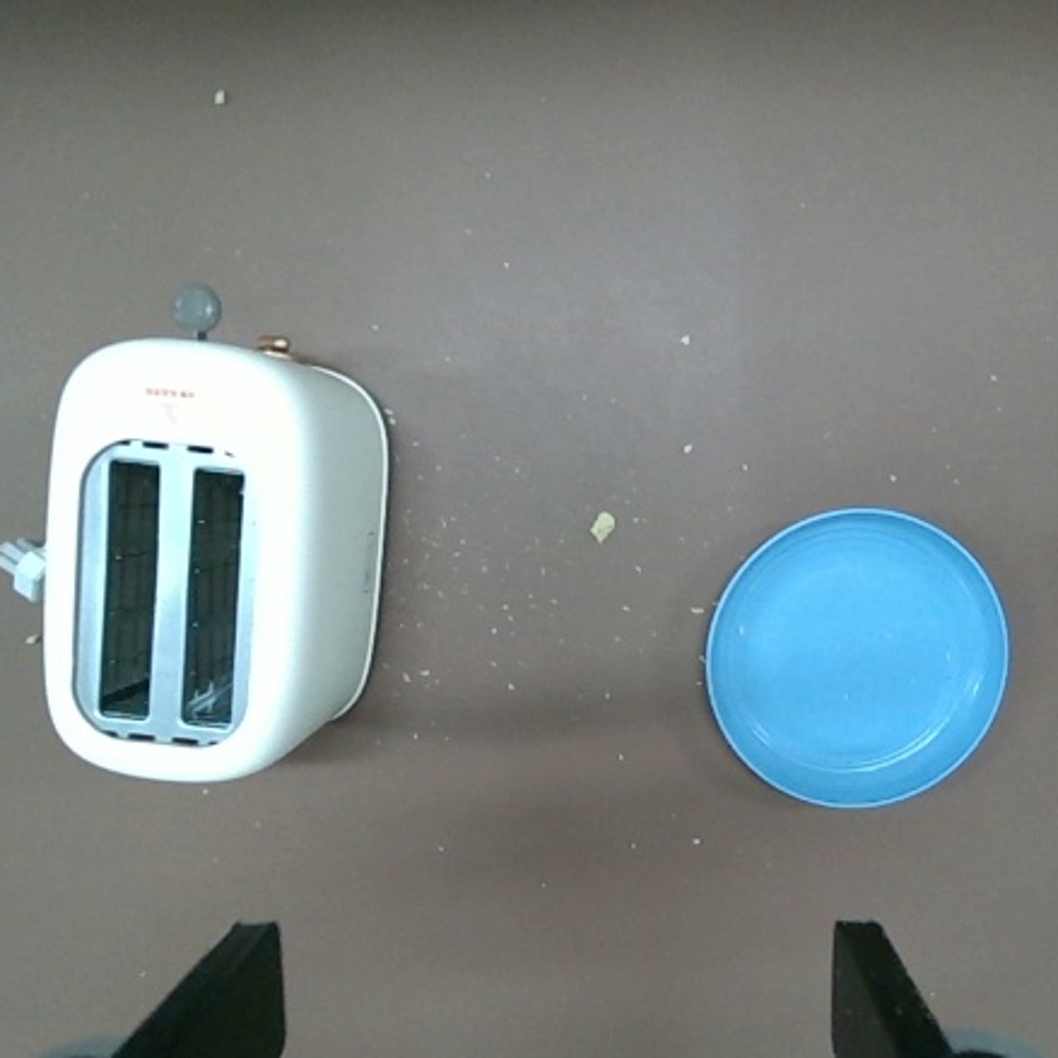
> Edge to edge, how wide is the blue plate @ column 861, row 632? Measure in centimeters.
Roughly 19.4 cm.
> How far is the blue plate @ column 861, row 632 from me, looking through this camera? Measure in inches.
Estimated at 24.5 in.
